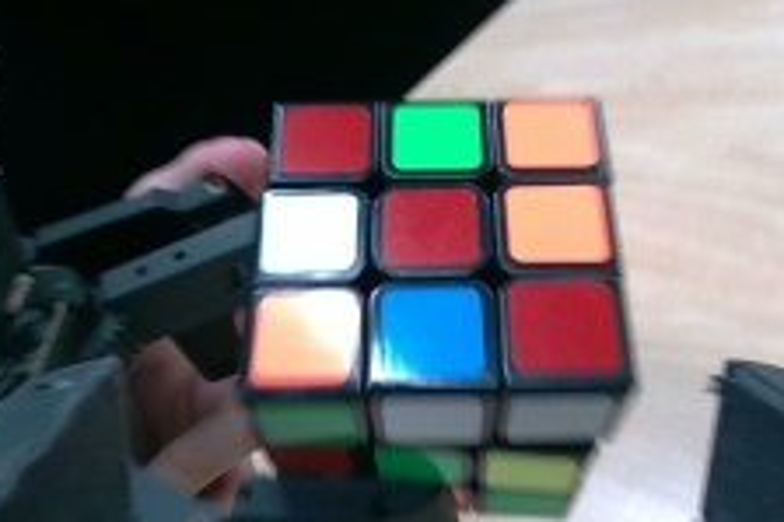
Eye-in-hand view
> I'm about to grab the cube. How wide is it (cm)? A rough figure will do.
approximately 5cm
